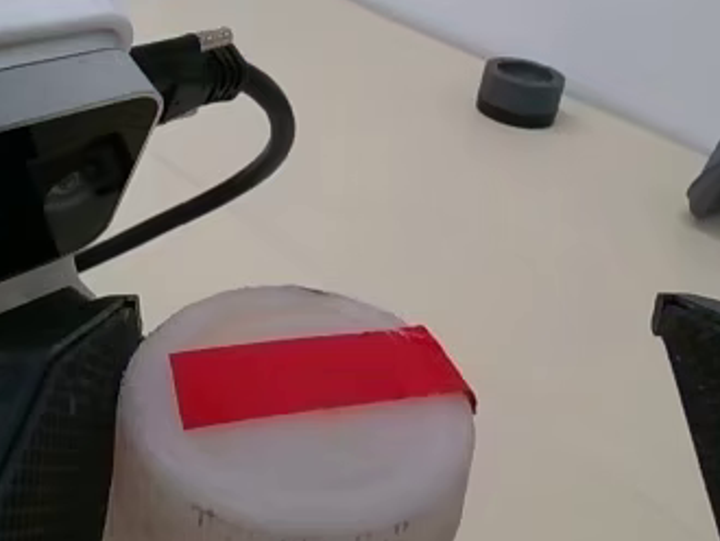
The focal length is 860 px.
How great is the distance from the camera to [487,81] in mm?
704

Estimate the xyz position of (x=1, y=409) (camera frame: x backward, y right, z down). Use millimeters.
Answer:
(-71, -30, 12)

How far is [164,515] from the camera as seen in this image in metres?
0.089

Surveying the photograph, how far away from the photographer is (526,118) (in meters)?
0.698

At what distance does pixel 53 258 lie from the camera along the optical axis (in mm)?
154

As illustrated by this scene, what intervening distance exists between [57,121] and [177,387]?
49 mm

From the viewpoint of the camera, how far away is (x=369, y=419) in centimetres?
9.8

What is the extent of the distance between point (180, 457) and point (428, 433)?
28 mm

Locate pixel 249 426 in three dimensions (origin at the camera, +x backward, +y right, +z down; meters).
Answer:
(-0.093, -0.012, 0.017)

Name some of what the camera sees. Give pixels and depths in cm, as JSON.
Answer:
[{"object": "cap", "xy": [295, 463], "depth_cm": 9.1}]

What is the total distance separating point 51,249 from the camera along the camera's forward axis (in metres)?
0.149

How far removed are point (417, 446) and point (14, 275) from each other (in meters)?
0.088

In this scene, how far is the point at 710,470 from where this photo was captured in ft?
0.311

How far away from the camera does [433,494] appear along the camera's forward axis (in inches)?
3.68
